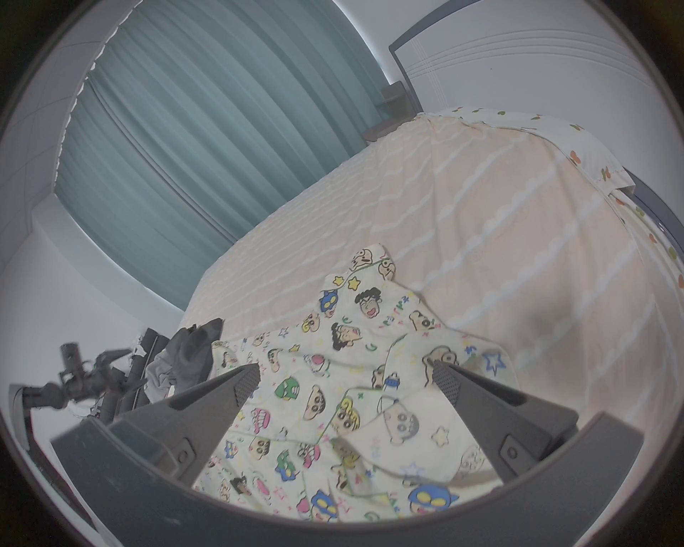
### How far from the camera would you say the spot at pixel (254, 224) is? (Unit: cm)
The spot at pixel (254, 224) sits about 151.0 cm away.

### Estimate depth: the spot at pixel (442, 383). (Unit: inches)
Roughly 3.2 in from the viewpoint.

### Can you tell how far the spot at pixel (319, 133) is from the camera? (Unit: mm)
That's 1094 mm.

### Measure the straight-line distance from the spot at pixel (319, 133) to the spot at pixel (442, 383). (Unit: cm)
I get 146.4 cm.

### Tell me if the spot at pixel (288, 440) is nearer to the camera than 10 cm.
no

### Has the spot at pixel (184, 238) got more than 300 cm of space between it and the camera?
no

